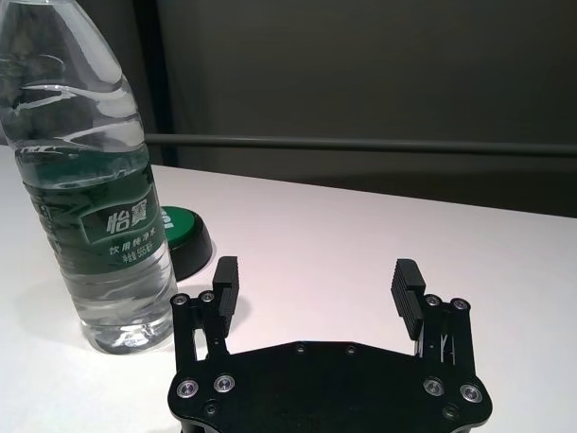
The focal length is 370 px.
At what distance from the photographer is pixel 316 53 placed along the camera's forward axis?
0.60 m

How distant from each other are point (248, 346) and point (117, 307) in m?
0.08

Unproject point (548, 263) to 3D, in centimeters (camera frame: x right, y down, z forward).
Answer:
(22.5, 4.1, 31.7)

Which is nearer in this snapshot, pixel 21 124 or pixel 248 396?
pixel 248 396

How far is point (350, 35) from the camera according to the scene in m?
0.58

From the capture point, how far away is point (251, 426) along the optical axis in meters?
0.09

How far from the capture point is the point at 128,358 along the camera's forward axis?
0.758ft

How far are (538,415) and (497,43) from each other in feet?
1.69

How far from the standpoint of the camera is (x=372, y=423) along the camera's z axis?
92mm

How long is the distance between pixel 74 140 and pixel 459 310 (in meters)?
0.18

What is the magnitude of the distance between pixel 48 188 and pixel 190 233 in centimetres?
13.7

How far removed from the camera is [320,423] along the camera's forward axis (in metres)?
0.09

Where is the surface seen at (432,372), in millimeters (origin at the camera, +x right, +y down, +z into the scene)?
(41, 45, 105)

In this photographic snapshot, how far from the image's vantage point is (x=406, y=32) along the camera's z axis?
55.5cm

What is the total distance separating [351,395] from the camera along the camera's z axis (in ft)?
0.32

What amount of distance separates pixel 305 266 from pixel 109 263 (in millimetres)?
160

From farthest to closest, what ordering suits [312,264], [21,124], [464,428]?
1. [312,264]
2. [21,124]
3. [464,428]

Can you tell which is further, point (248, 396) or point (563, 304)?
point (563, 304)

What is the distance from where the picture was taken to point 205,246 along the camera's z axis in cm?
31.6

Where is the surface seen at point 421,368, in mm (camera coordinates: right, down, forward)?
(38, 44, 106)

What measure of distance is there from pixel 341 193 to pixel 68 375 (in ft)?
1.02

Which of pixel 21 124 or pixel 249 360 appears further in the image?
pixel 21 124

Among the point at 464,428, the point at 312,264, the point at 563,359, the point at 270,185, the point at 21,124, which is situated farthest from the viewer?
the point at 270,185
